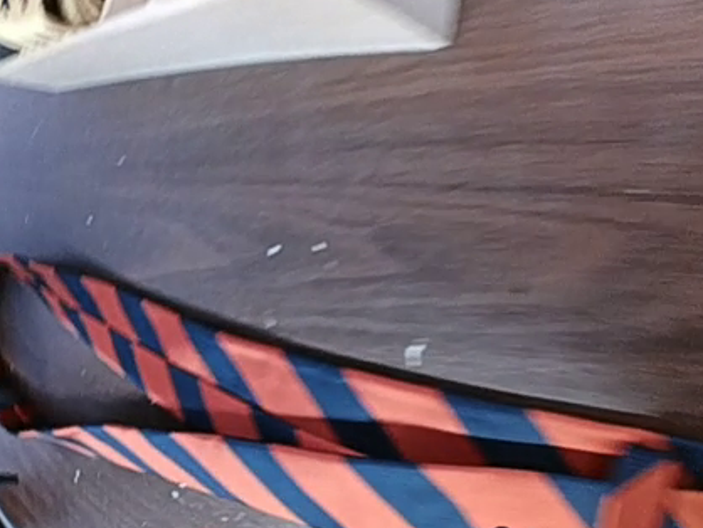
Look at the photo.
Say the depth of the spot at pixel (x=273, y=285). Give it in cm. 20.0 cm.
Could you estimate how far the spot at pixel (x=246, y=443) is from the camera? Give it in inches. 7.5 in.
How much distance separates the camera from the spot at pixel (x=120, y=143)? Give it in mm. 281 mm.
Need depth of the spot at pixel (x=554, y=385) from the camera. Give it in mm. 135 mm.
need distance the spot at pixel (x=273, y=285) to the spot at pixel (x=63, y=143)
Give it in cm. 22.7 cm.
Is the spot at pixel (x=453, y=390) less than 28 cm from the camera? Yes.
